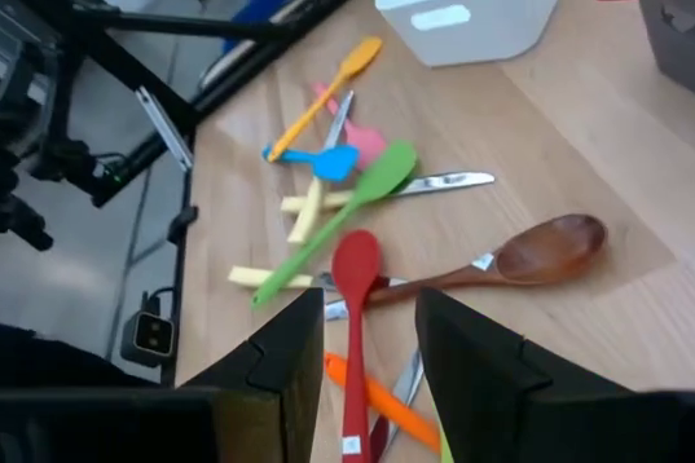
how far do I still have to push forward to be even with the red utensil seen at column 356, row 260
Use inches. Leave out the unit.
8.6
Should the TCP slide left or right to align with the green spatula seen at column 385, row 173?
right
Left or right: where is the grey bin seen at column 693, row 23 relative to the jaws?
right
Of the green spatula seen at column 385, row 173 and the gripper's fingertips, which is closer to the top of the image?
The green spatula seen at column 385, row 173.
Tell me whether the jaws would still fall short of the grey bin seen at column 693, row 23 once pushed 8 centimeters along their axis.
Yes.
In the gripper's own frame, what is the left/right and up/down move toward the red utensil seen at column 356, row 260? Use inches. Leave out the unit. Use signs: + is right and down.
[0.5, 3.4]
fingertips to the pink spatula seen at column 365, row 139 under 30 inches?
Yes.
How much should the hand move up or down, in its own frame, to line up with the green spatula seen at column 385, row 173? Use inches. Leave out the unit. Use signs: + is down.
1.1
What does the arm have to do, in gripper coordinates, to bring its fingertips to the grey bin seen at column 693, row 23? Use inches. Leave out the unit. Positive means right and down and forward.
[7.2, -3.2, 5.9]
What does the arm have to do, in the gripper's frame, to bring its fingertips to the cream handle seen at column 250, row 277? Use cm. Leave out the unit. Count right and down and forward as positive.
[-8.9, 13.5, 28.3]
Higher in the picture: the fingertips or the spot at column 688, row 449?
The fingertips.
